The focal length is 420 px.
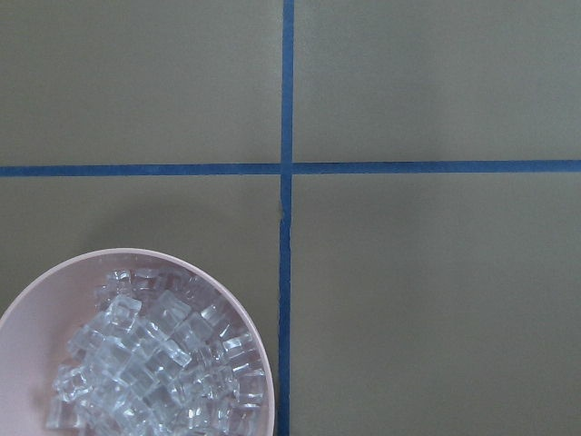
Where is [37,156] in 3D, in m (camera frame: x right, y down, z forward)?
(-0.239, -0.056, 0.395)

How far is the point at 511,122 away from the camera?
0.362 meters

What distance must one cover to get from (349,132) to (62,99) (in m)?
0.272

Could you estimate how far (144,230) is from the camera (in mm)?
381

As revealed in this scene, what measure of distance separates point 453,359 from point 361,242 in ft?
0.407

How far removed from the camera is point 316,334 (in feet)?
1.191

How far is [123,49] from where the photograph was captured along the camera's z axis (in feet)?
1.296

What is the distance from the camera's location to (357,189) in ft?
1.210

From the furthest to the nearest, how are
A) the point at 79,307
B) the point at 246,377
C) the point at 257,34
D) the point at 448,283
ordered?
1. the point at 257,34
2. the point at 448,283
3. the point at 79,307
4. the point at 246,377

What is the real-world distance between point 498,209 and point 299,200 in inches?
6.73

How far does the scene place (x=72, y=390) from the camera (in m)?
0.315

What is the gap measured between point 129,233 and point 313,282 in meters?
0.173

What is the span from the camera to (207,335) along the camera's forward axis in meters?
0.311

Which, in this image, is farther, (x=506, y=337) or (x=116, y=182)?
(x=116, y=182)

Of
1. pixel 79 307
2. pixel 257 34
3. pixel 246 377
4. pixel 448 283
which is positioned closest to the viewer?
pixel 246 377

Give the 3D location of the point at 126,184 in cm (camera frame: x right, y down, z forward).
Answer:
(-15.2, -2.9, 38.6)

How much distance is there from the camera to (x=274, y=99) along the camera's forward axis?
38.0cm

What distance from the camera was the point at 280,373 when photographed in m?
0.363

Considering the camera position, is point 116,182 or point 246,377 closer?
point 246,377

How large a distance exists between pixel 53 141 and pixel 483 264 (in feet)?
1.329

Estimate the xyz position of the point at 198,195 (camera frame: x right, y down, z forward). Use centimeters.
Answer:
(-8.4, -1.9, 38.0)

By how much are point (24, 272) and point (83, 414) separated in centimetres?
14.8
